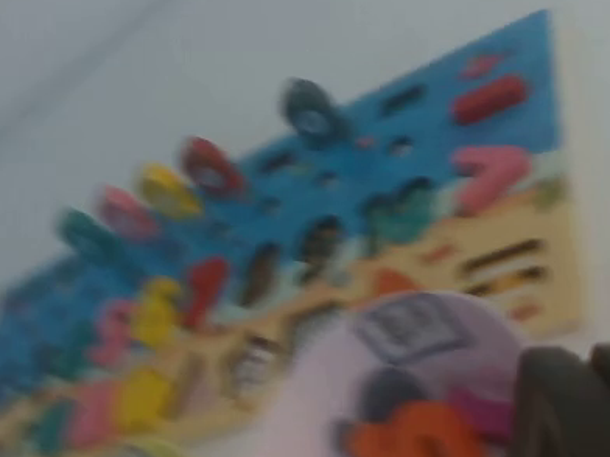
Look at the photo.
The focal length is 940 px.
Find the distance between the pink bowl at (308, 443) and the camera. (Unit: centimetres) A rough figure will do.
33 centimetres
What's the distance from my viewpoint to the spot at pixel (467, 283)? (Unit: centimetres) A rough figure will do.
37 centimetres
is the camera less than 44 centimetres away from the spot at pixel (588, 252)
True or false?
True
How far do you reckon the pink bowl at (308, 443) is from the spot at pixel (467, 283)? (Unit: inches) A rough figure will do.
4 inches
